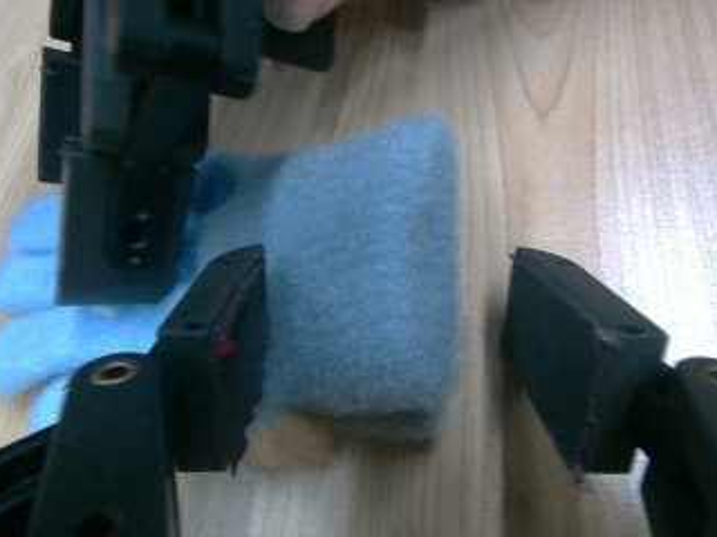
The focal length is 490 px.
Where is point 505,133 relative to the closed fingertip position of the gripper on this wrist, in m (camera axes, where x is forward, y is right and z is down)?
(0.020, 0.033, -0.043)

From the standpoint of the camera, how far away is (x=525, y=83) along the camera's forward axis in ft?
0.454

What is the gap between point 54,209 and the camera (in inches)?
5.24

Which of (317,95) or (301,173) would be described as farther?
(317,95)

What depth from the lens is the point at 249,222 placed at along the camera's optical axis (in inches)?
4.03

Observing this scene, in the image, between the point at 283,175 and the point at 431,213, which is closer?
the point at 431,213

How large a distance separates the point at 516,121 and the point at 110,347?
11.6cm

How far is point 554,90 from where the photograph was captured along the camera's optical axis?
13.5 cm

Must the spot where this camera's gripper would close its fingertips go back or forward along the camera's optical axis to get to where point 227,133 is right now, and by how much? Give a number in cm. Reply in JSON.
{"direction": "forward", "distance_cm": 4.7}

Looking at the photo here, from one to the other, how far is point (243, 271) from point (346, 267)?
0.056ft

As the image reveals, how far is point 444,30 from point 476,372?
0.111 metres

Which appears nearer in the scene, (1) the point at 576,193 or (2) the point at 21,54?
(1) the point at 576,193

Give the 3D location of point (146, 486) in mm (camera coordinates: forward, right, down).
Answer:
(46, -20, 21)

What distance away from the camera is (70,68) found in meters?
0.130

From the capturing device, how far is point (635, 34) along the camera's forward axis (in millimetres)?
137

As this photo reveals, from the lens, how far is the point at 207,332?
0.064m

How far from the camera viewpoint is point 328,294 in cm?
8.1

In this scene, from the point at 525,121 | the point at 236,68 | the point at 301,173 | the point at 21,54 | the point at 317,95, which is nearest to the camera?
the point at 236,68

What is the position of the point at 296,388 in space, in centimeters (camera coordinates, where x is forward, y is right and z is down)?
(8.3, -1.1, 2.1)

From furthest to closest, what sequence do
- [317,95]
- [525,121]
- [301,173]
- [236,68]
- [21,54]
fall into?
[21,54] > [317,95] > [525,121] > [301,173] > [236,68]

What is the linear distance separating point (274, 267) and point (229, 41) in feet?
0.127

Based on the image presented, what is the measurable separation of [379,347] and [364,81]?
4.14 inches

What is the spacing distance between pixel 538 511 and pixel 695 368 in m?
0.043

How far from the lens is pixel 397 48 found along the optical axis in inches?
6.21

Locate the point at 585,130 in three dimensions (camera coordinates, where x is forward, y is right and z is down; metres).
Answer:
(0.127, 0.059, -0.036)

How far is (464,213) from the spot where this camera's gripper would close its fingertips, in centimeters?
3.1

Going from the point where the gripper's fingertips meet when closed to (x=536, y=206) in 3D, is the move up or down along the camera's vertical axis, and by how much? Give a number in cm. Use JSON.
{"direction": "up", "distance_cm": 2.2}
